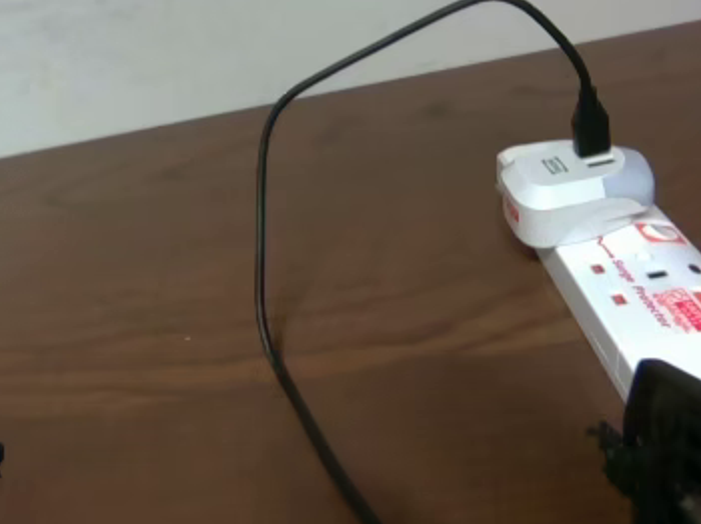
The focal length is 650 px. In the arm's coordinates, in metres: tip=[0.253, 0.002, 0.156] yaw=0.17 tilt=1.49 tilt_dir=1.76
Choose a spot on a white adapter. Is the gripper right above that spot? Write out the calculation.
White adapter: pixel (573, 197)
Going straight down, the gripper lands: below the picture
Error right in the picture ≈ 0.122 m
Error up in the picture ≈ 0.210 m
Picture right, in the arm's axes = (cos(yaw), sin(yaw)) = (cos(0.17), sin(0.17)) = (0.986, 0.169)
Picture up, in the arm's axes = (-sin(yaw), cos(yaw)) = (-0.169, 0.986)
Move = error right × picture right + error up × picture up = 0.122 × (0.986, 0.169) + 0.210 × (-0.169, 0.986) = (0.085, 0.228) m
Target = tip + move = (0.253, 0.002) + (0.085, 0.228) = (0.338, 0.230) m
Distance to move = √(0.085² + 0.228²) = 0.243 m
Lined up (within 0.02 m)? 0.243 ≥ 0.02, so no
